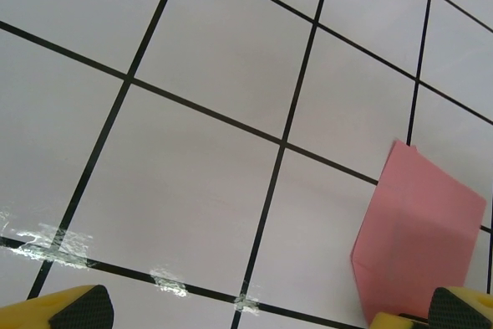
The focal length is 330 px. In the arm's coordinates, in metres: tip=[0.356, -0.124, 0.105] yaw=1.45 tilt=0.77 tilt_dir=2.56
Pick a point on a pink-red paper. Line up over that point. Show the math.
Pink-red paper: pixel (414, 244)
Spot straight below the gripper: (198, 278)
Offset right in the image ≈ 0.157 m
Offset up in the image ≈ 0.020 m
Image right, in the arm's axes = (cos(yaw), sin(yaw)) = (cos(1.45), sin(1.45)) = (0.121, 0.993)
Image up, in the arm's axes = (-sin(yaw), cos(yaw)) = (-0.993, 0.121)
Move = offset right × image right + offset up × image up = 0.157 × (0.121, 0.993) + 0.020 × (-0.993, 0.121) = (-0.001, 0.158) m
Target = tip + move = (0.356, -0.124) + (-0.001, 0.158) = (0.355, 0.034) m
Length of the move = √((-0.001)² + 0.158²) = 0.158 m
Already lined up (within 0.02 m)? 0.158 ≥ 0.02, so no
